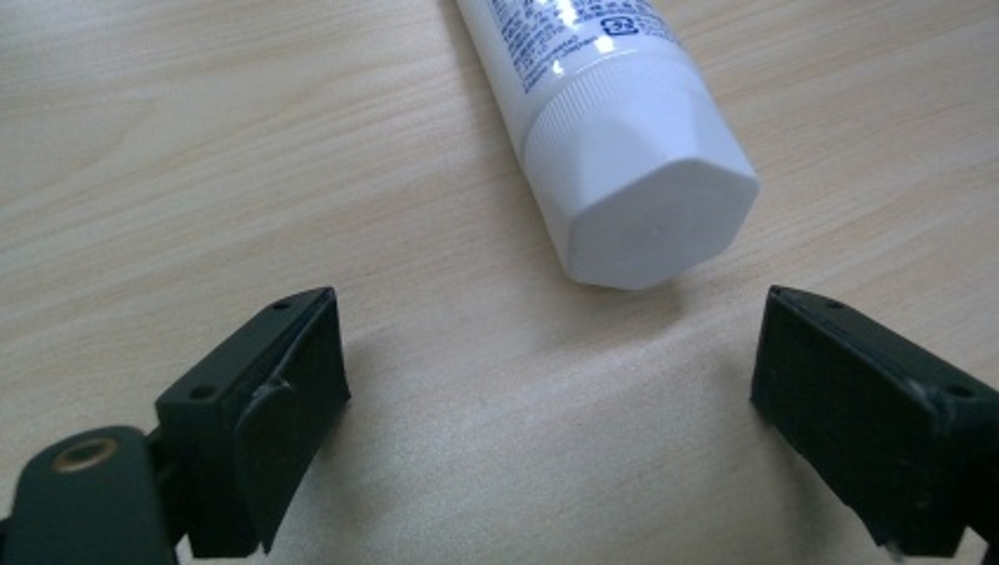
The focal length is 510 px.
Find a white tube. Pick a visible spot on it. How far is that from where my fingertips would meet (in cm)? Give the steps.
Where the fingertips would meet: at (543, 316), depth ~ 11.4 cm
White tube: at (637, 168), depth ~ 8.4 cm
Ahead = object depth - fingertip depth = 8.4 - 11.4 = -3.0 cm
Right of the fingertips ~ 1.3 cm
Down from the fingertips ~ -2.6 cm
Distance = sqrt(ahead**2 + right**2 + down**2) = sqrt((-3.0)**2 + 1.3**2 + (-2.6)**2) = 4.2 cm
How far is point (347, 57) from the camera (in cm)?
15.3
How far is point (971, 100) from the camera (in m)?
0.146
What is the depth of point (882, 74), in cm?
15.1
